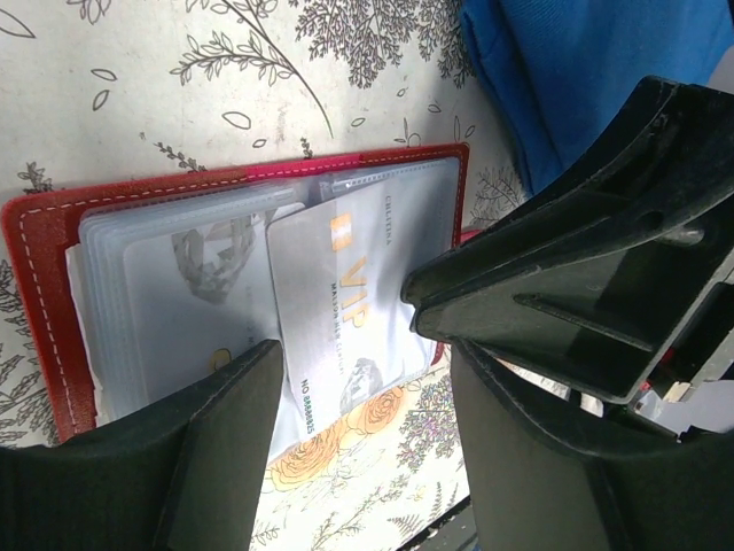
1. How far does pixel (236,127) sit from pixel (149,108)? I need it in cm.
2
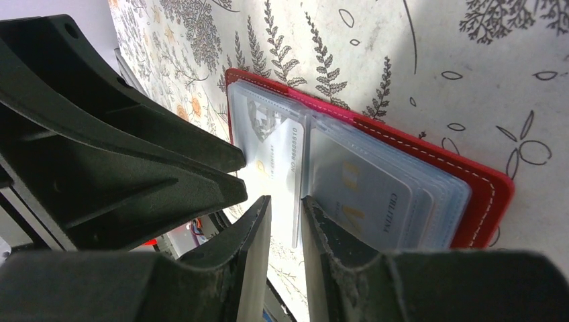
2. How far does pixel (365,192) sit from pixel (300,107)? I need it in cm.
5
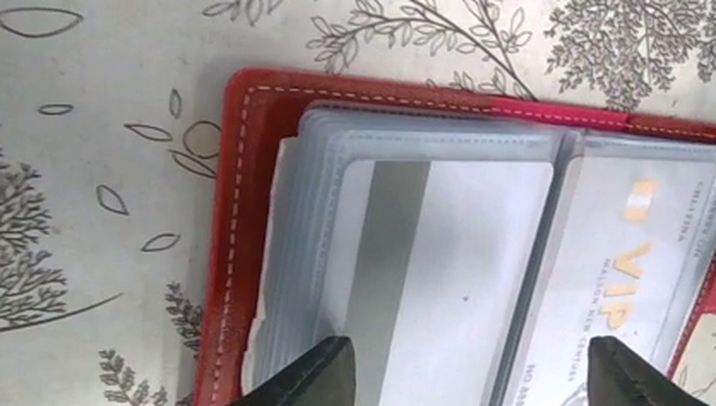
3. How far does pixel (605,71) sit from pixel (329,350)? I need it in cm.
10
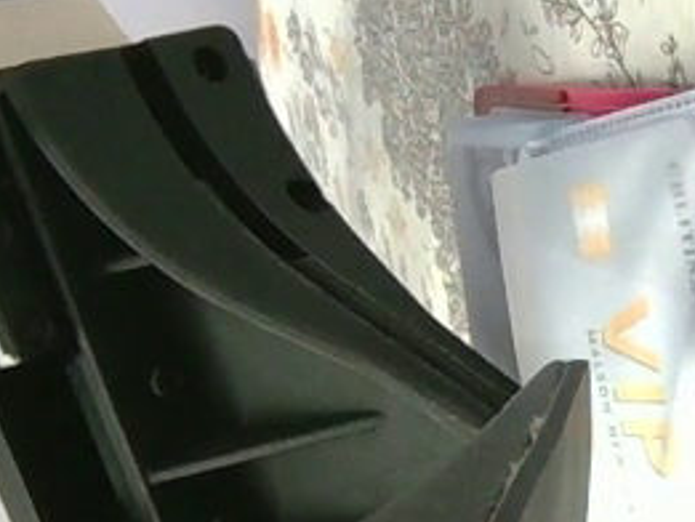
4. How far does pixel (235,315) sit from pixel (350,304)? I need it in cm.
2
